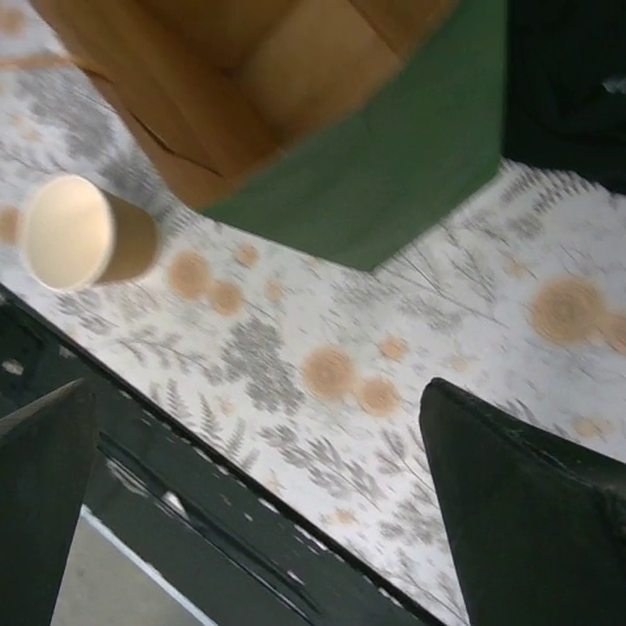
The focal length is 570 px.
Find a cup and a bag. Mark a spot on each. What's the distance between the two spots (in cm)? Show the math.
Cup: at (88, 238), depth: about 41.9 cm
Bag: at (311, 111), depth: about 43.8 cm
Difference in the image plane: about 19.6 cm
Depth difference = 43.8 - 41.9 = 1.9 cm
Total distance = sqrt(difference in the image plane^2 + depth difference^2) = sqrt(19.6^2 + 1.9^2) = 19.7 cm
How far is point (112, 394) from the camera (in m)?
0.518
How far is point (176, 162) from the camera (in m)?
0.193
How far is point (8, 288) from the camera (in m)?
0.567
